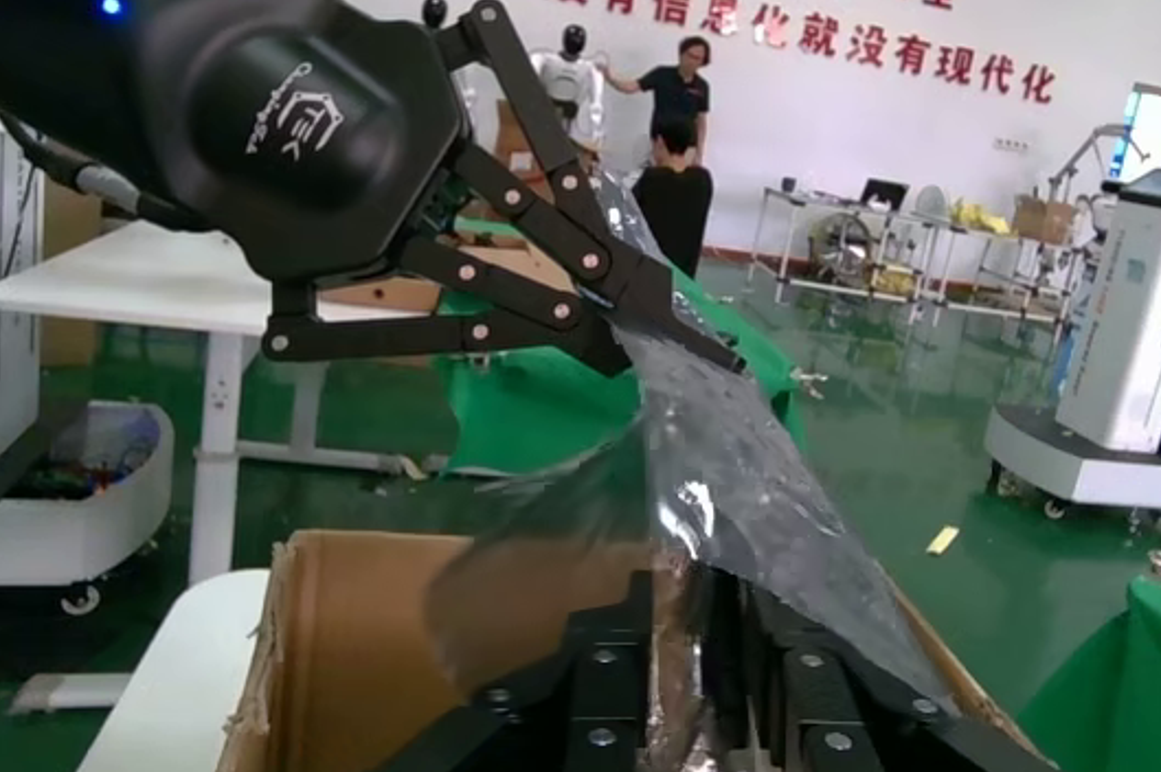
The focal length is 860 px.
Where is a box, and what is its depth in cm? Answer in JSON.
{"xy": [1041, 220], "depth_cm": 548.1}
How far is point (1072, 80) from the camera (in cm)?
599.8
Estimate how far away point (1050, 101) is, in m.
6.000
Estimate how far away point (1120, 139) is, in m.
6.000
